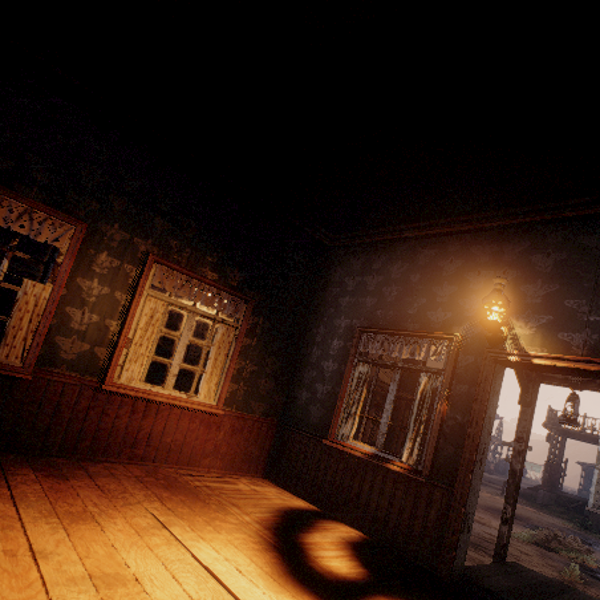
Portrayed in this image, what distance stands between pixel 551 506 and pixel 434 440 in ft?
79.2

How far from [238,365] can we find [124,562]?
343 cm

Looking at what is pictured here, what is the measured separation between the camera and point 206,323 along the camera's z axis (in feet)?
77.6

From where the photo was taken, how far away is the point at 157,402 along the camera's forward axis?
206 inches

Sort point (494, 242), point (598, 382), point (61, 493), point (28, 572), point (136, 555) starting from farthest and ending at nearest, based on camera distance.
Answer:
point (598, 382), point (494, 242), point (61, 493), point (136, 555), point (28, 572)

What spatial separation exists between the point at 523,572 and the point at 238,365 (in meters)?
4.46

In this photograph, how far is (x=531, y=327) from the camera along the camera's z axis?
13.7 feet

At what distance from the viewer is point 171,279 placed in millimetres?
5334

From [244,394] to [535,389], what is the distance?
13.3 feet

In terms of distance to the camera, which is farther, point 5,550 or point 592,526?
point 592,526

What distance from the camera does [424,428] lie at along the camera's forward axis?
15.0 feet

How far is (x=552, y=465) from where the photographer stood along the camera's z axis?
25378 millimetres

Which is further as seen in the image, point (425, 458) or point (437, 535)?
point (425, 458)

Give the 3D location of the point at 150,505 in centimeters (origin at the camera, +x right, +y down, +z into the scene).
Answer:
(-136, 189, 380)

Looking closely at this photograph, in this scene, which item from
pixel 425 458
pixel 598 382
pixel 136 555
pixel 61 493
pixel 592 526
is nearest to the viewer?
pixel 136 555

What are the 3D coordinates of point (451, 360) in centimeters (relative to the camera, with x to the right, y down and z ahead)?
(169, 69, 460)

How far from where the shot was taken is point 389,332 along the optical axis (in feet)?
17.7

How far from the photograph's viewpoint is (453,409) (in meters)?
4.47

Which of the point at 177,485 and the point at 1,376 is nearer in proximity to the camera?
the point at 1,376

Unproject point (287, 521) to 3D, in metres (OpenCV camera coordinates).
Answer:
(-0.13, 2.31, 4.25)

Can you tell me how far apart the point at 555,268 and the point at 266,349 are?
12.7ft

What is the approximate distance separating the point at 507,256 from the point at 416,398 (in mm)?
1895

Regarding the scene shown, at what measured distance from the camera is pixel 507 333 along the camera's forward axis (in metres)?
4.34
